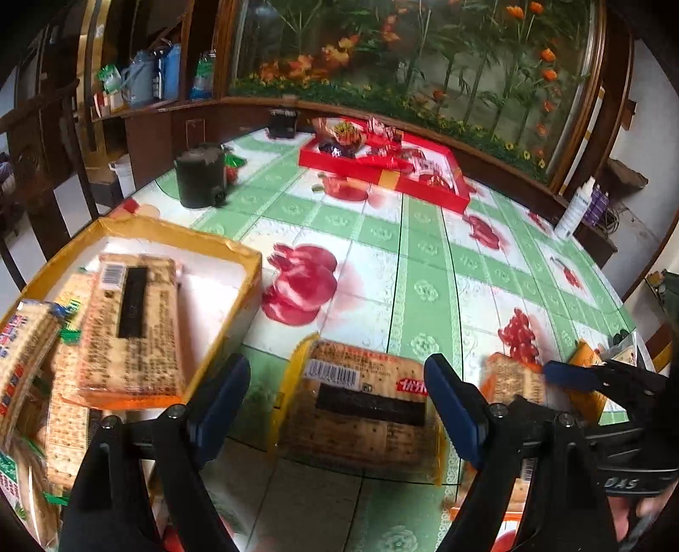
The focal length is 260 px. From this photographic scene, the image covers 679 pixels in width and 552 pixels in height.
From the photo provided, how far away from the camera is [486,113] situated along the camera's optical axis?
90.3 cm

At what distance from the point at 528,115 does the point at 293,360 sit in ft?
4.90

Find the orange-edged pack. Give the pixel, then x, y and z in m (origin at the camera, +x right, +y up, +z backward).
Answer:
[509, 378], at (0.121, -0.065, -0.146)

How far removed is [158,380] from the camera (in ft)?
0.29

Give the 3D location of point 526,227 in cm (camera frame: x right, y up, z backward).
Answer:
(36.8, 11.3, -40.2)

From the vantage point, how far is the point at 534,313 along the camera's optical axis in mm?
232

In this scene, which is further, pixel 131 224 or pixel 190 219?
pixel 190 219

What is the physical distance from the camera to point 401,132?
49.9 centimetres

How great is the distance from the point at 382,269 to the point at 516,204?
0.48 meters

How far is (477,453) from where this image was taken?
60 millimetres

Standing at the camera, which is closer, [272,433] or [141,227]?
[272,433]

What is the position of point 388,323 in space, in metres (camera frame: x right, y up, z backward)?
(0.037, -0.028, -0.189)

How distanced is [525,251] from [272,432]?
0.41 m

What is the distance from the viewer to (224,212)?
0.821 feet

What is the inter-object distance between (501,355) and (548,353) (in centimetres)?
10.0

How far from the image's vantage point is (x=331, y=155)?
0.34 metres

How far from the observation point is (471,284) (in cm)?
24.1

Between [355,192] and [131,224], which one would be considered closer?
[131,224]

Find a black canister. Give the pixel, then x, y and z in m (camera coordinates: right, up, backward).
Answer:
(200,178), at (-0.141, 0.110, -0.225)

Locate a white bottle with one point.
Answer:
[573, 208]

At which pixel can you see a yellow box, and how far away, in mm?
[178,237], 156 mm
